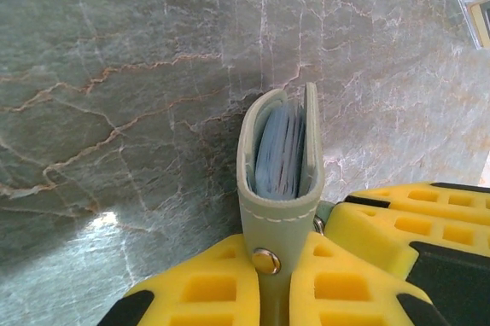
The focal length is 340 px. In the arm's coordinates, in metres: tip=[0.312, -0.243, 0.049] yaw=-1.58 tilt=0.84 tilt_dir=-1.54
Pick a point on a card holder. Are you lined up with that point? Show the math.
Card holder: at (247, 155)
Spot straight below the gripper: (194, 202)
Gap right in the image ≈ 0.001 m
Gap up in the image ≈ 0.028 m
Image right, in the arm's axes = (cos(yaw), sin(yaw)) = (cos(-1.58), sin(-1.58)) = (-0.009, -1.000)
Image up, in the arm's axes = (-sin(yaw), cos(yaw)) = (1.000, -0.009)
Move = gap right · image right + gap up · image up = 0.001 · (-0.009, -1.000) + 0.028 · (1.000, -0.009) = (0.028, -0.001) m
Goal = tip + move = (0.312, -0.243) + (0.028, -0.001) = (0.340, -0.244) m
Distance to move = √(0.028² + (-0.001)²) = 0.028 m
Lined up (within 0.02 m)? 0.028 ≥ 0.02, so no
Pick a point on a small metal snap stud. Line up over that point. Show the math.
Small metal snap stud: at (265, 260)
Spot straight below the gripper: (194, 202)
Gap right in the image ≈ -0.015 m (measured parallel to the ground, though from here the point appears right of the landing spot)
Gap up in the image ≈ 0.017 m (measured parallel to the ground, though from here the point appears below the landing spot)
Image right, in the arm's axes = (cos(yaw), sin(yaw)) = (cos(-1.58), sin(-1.58)) = (-0.009, -1.000)
Image up, in the arm's axes = (-sin(yaw), cos(yaw)) = (1.000, -0.009)
Move = gap right · image right + gap up · image up = -0.015 · (-0.009, -1.000) + 0.017 · (1.000, -0.009) = (0.017, 0.015) m
Goal = tip + move = (0.312, -0.243) + (0.017, 0.015) = (0.329, -0.228) m
Distance to move = √(0.017² + 0.015²) = 0.023 m
Lined up before moving (within 0.02 m)? 0.023 ≥ 0.02, so no
